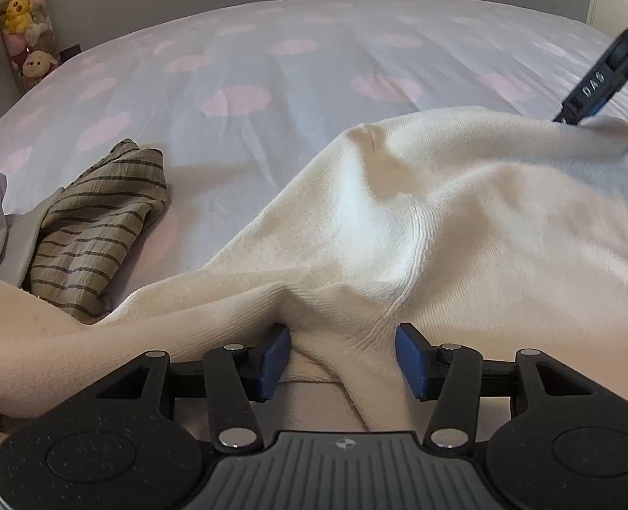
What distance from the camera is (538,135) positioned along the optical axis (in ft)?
0.73

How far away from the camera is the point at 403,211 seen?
18.3 cm

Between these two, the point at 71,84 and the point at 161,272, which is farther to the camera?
the point at 71,84

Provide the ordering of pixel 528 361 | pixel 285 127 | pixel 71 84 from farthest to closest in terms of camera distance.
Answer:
1. pixel 71 84
2. pixel 285 127
3. pixel 528 361

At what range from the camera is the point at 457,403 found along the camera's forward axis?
0.07m

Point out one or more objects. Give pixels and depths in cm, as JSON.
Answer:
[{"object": "striped olive cloth", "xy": [96, 233], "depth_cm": 19.3}]

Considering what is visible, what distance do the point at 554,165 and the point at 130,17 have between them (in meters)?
1.82

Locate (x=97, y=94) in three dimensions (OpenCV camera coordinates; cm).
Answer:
(-32.0, -22.9, 42.0)

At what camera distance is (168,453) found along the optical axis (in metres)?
0.06

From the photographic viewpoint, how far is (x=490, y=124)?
221 mm

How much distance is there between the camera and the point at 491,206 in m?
0.20

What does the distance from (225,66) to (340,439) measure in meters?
0.46

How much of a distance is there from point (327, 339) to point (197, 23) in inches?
30.78

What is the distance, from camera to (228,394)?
7.8 cm

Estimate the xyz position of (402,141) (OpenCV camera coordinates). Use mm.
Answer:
(59, -77, 232)

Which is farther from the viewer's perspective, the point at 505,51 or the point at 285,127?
the point at 505,51

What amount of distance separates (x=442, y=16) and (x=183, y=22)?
0.58m

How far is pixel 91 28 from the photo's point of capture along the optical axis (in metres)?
1.26
